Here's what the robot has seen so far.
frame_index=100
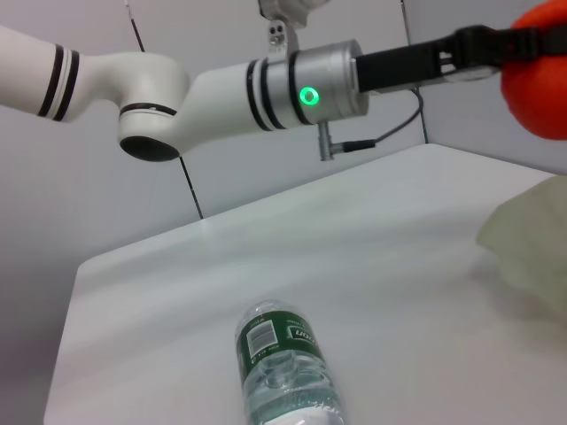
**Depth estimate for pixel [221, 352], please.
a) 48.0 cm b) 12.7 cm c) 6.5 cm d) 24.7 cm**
a

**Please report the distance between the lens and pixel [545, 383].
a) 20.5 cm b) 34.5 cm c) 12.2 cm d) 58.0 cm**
b

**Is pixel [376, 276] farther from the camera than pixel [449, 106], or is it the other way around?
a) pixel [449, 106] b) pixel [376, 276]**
a

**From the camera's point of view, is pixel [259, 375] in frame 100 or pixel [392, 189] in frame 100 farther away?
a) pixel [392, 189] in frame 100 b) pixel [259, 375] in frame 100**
a

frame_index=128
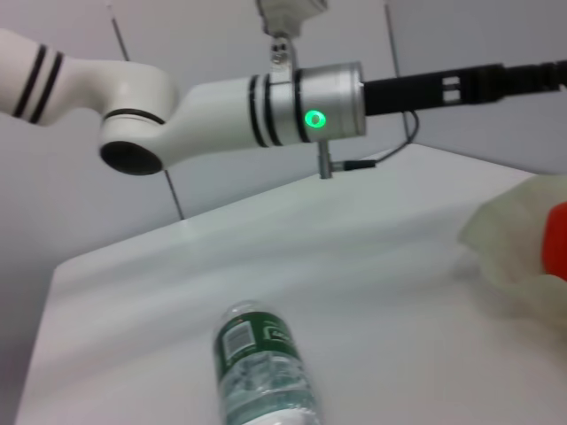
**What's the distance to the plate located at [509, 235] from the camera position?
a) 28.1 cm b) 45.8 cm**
b

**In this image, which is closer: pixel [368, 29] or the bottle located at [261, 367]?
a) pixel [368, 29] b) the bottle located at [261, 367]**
b

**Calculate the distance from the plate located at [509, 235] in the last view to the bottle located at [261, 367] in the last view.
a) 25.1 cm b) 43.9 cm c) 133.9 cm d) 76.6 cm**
a

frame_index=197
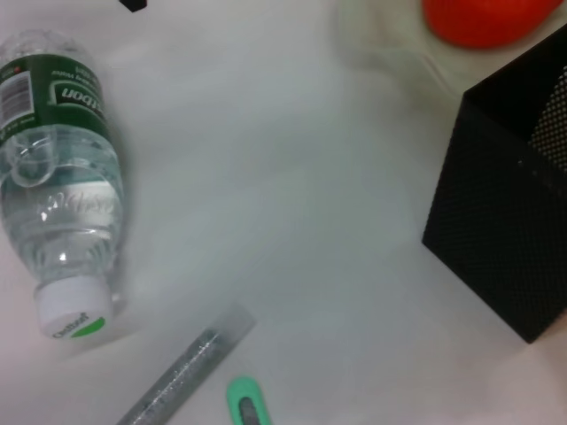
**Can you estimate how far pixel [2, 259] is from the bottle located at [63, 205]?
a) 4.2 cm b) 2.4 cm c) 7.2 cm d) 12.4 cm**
c

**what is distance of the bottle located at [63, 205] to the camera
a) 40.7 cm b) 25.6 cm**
b

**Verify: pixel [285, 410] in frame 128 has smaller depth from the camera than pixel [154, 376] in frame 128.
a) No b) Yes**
b

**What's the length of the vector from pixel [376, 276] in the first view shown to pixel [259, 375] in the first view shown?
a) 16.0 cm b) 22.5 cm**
b

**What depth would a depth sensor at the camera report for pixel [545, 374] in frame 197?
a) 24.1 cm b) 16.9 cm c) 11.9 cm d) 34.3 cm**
a

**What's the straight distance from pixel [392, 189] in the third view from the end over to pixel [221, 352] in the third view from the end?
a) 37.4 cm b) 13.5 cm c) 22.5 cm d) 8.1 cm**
a

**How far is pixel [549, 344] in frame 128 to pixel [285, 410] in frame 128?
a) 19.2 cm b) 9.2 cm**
a

